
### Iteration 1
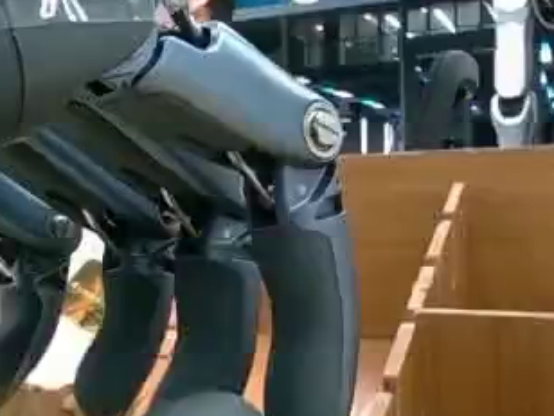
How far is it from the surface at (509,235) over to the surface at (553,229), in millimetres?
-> 13 millimetres.
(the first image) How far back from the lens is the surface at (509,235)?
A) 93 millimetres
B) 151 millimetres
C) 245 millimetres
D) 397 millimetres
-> C)

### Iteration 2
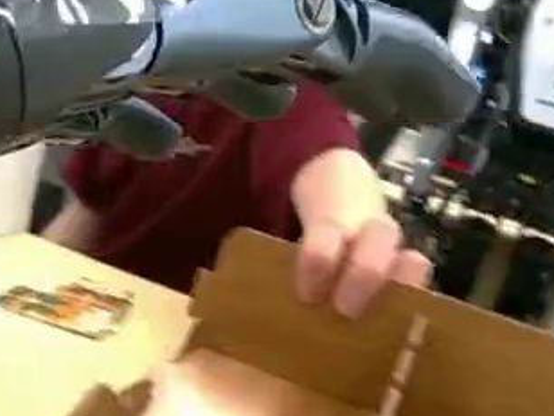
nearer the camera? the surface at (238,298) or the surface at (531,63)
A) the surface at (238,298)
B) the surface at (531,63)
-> A)
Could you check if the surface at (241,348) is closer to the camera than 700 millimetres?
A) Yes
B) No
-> A)
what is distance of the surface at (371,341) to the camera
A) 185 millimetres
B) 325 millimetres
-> B)

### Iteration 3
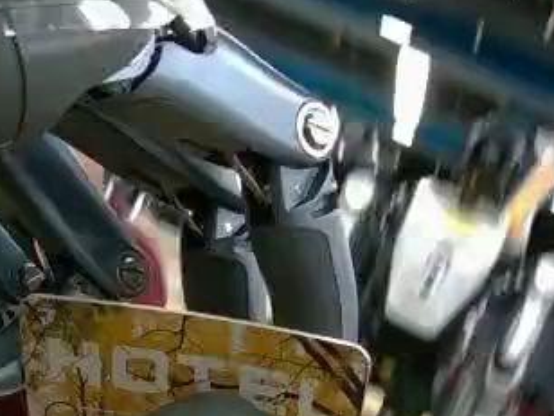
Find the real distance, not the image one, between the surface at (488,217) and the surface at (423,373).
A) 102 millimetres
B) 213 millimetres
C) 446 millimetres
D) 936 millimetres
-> C)
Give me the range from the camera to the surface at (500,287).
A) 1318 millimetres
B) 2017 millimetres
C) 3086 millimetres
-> B)
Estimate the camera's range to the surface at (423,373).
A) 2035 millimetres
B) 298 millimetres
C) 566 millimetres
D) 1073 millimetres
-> A)
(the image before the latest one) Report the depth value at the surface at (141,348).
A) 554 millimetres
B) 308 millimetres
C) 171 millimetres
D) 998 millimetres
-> A)
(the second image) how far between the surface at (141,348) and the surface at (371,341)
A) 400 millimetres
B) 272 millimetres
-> B)
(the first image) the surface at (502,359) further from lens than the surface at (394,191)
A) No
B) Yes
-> A)
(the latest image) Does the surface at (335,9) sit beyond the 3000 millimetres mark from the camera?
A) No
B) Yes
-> B)
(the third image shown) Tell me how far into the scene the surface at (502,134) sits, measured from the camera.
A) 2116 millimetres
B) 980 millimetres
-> A)
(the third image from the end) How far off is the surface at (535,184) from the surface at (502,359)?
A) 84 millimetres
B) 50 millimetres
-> A)
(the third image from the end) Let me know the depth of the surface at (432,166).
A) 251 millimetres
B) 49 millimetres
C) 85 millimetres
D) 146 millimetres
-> A)
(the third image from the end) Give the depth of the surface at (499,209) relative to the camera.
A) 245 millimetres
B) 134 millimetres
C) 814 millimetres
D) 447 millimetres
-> A)
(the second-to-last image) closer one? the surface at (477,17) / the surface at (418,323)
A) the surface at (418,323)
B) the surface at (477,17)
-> A)
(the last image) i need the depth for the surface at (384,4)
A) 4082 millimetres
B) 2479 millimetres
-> A)
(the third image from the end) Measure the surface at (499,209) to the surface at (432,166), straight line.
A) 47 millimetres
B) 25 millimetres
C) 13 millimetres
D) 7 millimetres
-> B)
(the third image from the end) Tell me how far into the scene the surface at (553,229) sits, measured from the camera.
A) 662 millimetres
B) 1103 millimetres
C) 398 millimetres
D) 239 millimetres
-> D)
